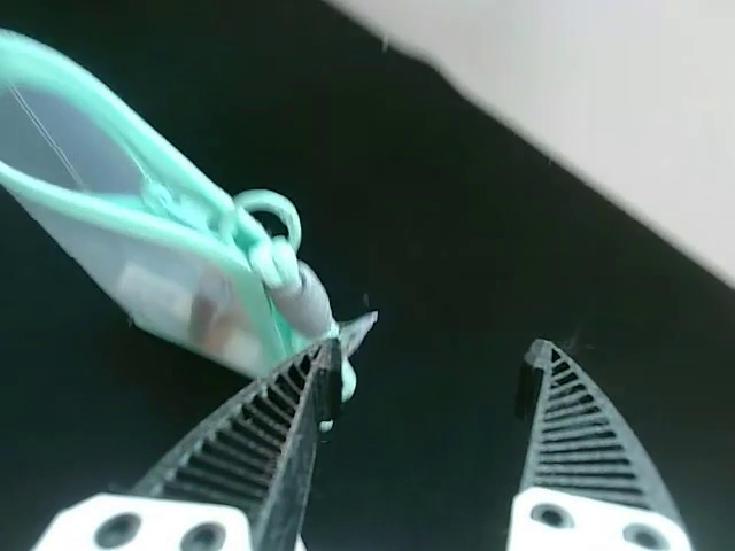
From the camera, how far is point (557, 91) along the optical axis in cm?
36.8

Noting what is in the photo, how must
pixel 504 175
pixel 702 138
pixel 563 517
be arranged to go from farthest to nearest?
pixel 504 175 > pixel 702 138 > pixel 563 517

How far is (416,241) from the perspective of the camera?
41.7 cm

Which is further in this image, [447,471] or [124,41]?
[124,41]

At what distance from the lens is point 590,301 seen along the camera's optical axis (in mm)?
405

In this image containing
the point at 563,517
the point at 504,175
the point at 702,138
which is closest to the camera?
the point at 563,517

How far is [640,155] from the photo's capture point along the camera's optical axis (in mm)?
362

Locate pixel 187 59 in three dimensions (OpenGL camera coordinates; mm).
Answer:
(-157, 185, -463)

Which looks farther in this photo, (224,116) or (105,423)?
(224,116)

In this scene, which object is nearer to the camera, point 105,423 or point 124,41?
point 105,423

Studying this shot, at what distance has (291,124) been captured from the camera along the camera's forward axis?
44.6 cm

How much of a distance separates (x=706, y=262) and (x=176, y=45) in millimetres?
478

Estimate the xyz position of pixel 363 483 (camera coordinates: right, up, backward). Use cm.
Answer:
(-0.1, -13.8, -33.3)

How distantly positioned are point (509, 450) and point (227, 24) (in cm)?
42.8

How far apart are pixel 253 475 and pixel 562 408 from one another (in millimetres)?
59

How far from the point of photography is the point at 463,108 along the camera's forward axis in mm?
456

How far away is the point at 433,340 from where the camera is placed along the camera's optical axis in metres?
0.38

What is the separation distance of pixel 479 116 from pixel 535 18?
0.12 meters

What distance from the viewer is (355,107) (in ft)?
1.48

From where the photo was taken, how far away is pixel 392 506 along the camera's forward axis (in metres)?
0.33

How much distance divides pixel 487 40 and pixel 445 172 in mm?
105

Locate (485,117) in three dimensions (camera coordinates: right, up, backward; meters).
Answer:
(0.105, 0.132, -0.455)

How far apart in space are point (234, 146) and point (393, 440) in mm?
266
